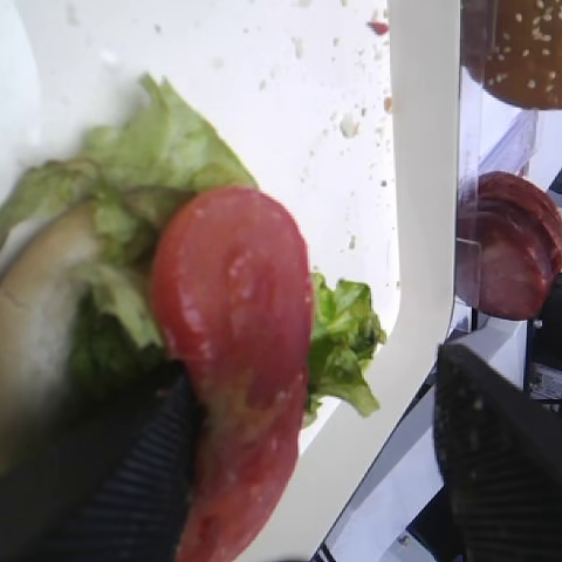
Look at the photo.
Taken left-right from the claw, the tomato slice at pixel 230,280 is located 1.8 centimeters to the left.
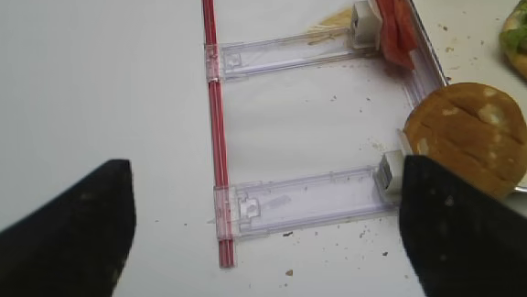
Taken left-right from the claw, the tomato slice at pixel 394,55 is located 10.6 centimeters to the right.
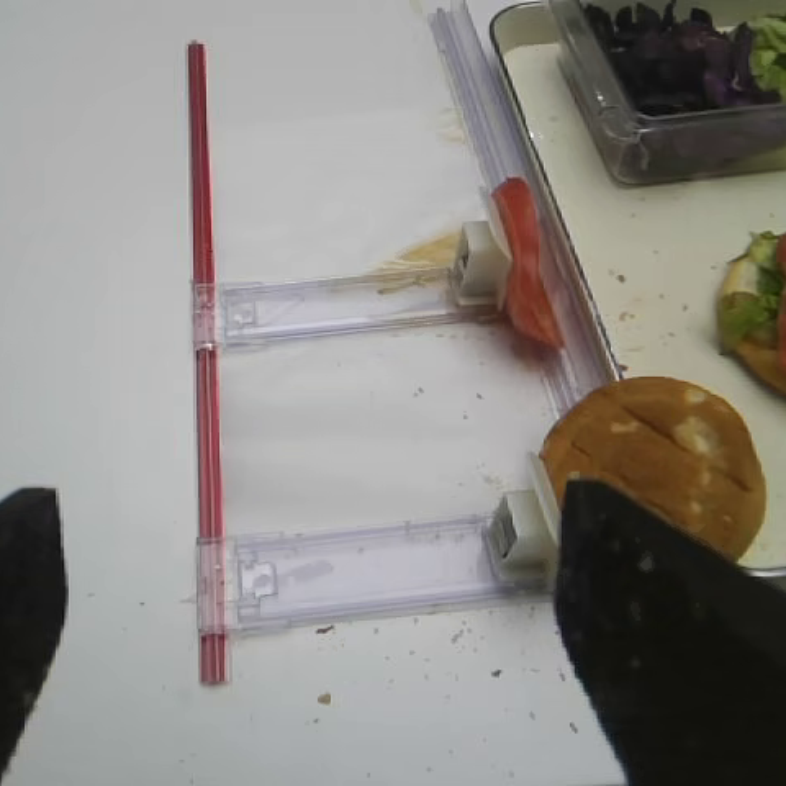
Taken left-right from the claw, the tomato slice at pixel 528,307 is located 10.0 centimeters to the right.
